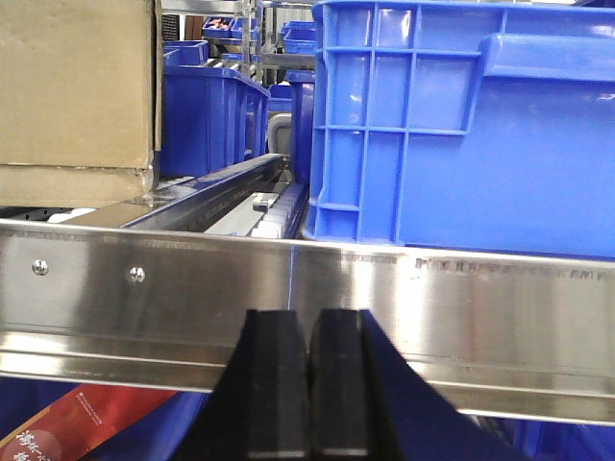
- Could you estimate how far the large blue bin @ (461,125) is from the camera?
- 0.310 m
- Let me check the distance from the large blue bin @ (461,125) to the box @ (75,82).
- 0.318 m
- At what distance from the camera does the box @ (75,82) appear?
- 0.407 m
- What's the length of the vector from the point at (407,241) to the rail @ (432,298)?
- 0.070 m
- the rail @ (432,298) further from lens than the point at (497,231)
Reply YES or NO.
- NO
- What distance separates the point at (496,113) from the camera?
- 0.308 m
